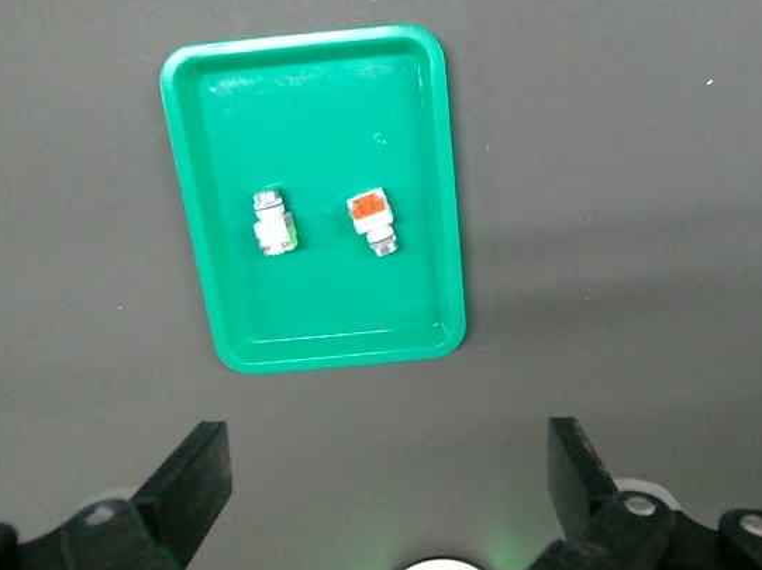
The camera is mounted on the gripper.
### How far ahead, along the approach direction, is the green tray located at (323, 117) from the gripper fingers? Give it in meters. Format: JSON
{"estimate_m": 0.386}

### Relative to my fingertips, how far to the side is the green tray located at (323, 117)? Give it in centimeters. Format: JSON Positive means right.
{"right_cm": -9.1}

